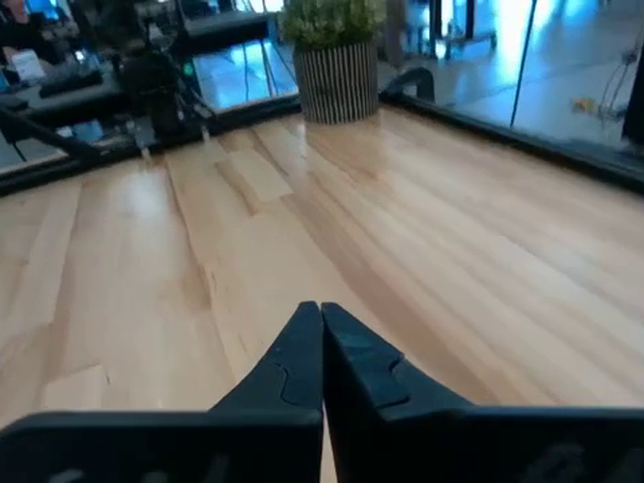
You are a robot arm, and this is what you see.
- What's the distance to the spot at pixel column 546, row 73 from the camera position?
(a) 709 centimeters
(b) 384 centimeters
- (b) 384 centimeters
- What distance is the spot at pixel column 36, row 136 from the camera at?
(a) 133 centimeters
(b) 65 centimeters
- (b) 65 centimeters
- I'm wondering how far the spot at pixel column 36, row 136 is from the spot at pixel column 482, row 199.
(a) 99 centimeters
(b) 43 centimeters
(c) 150 centimeters
(d) 65 centimeters
- (d) 65 centimeters
- What's the camera depth reading for the spot at pixel column 164, row 365?
(a) 48 centimeters
(b) 31 centimeters
(c) 75 centimeters
- (b) 31 centimeters
- So is the spot at pixel column 482, row 199 further from the camera than 24 centimeters, would you say?
(a) Yes
(b) No
- (a) Yes
